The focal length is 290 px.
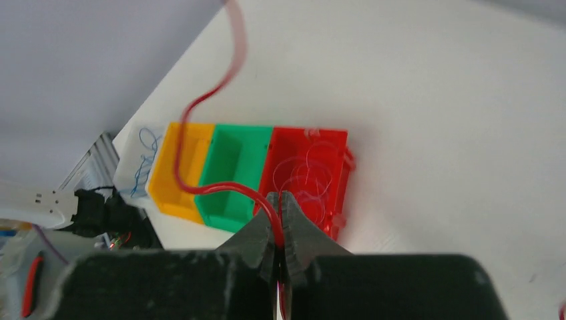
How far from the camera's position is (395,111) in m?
0.455

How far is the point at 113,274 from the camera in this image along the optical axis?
0.032 m

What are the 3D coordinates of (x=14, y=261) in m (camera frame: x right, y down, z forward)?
(-0.766, 0.280, 0.814)

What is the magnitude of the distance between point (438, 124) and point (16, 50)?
825 millimetres

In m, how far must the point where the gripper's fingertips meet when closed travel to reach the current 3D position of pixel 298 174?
0.339

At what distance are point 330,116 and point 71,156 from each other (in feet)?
2.501

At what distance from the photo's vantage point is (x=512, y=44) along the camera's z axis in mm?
409

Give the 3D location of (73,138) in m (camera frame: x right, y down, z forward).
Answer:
(-0.580, -0.067, 0.789)

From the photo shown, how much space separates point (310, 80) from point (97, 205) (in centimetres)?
49.9

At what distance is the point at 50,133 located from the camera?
29.28 inches

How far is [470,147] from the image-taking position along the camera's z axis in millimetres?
394

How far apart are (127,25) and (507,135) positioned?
0.809m

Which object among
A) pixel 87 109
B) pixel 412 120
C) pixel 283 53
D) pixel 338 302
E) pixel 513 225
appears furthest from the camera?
pixel 87 109

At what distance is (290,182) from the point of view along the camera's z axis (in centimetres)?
48.9

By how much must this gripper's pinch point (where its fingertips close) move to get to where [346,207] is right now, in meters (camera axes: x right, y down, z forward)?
(0.098, 0.051, 0.297)

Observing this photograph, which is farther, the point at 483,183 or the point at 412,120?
the point at 412,120

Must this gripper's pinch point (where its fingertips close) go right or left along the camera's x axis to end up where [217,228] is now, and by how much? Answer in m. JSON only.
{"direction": "left", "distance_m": 0.114}

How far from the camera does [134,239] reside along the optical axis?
627 mm

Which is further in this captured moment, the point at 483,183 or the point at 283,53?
the point at 283,53

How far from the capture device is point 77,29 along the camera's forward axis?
643mm

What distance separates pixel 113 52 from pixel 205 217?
20.44 inches

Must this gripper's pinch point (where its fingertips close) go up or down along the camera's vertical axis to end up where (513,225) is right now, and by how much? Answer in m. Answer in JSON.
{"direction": "down", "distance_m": 0.059}

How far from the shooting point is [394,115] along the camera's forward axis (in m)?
0.454

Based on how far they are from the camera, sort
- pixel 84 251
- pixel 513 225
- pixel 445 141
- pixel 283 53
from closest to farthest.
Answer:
1. pixel 513 225
2. pixel 445 141
3. pixel 283 53
4. pixel 84 251

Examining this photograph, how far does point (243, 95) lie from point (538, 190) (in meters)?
0.505

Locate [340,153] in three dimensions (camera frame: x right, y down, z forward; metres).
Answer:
(0.077, -0.012, 0.395)
